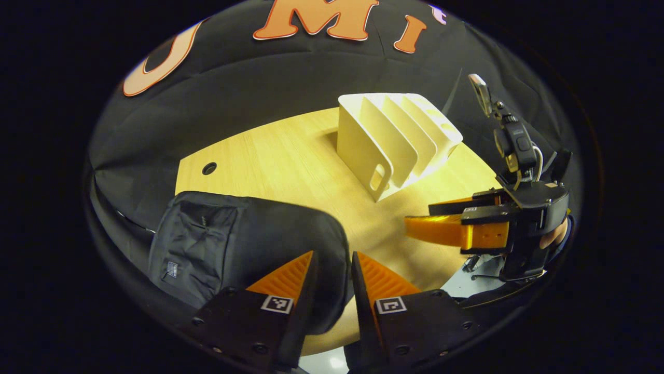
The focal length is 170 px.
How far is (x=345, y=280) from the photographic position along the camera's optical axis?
0.807 feet

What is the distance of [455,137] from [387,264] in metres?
0.461

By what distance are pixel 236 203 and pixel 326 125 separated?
0.439 meters

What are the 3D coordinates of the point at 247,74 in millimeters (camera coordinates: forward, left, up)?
(327, 246, 387)

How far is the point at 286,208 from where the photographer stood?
1.072 ft

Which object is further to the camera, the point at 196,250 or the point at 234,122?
the point at 234,122

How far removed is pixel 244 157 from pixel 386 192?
0.435 m

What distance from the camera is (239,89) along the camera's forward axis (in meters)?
0.360

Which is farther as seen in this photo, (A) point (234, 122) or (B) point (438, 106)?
(B) point (438, 106)

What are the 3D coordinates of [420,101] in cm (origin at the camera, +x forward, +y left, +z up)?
(42.3, -30.2, 34.1)

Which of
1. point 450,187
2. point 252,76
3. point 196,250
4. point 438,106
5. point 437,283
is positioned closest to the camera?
point 196,250

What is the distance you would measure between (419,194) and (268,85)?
1.959 feet

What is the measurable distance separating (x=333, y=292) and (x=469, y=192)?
0.557 meters

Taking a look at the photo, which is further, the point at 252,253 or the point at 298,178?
the point at 298,178

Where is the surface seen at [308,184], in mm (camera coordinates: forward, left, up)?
(414, 57, 17)

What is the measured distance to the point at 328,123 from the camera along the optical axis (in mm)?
583

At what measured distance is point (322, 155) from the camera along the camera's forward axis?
480 mm

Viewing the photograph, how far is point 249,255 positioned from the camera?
25.6cm

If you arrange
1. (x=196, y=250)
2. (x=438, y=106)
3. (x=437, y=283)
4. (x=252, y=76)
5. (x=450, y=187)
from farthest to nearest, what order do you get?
1. (x=438, y=106)
2. (x=450, y=187)
3. (x=252, y=76)
4. (x=437, y=283)
5. (x=196, y=250)

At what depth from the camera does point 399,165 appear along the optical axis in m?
0.383

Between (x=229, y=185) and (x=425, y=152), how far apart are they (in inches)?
21.28

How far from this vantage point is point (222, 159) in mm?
451

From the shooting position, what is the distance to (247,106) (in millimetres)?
437
